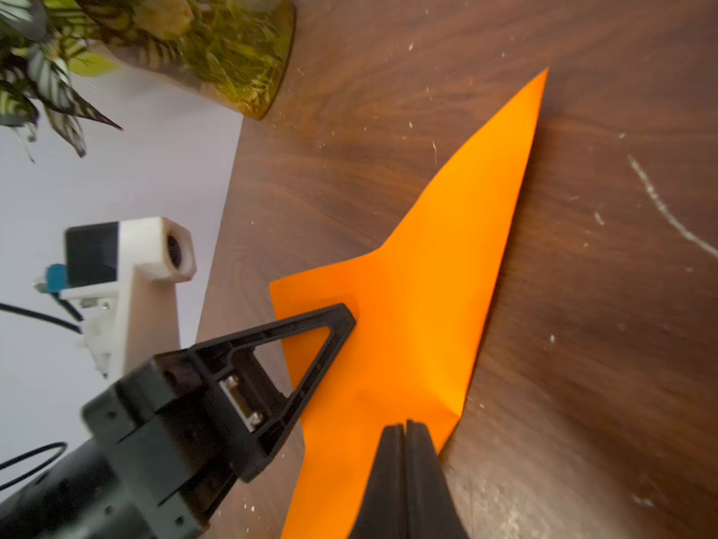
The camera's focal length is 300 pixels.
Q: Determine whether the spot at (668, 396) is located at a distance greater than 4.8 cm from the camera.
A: yes
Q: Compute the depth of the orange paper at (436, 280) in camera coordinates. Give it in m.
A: Looks like 0.142 m.
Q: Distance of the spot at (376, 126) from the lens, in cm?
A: 21.1 cm or so.
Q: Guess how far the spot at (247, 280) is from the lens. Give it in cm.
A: Roughly 37.7 cm from the viewpoint.
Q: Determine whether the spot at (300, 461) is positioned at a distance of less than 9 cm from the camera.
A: no
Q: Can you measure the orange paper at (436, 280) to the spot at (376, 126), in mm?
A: I get 122 mm.
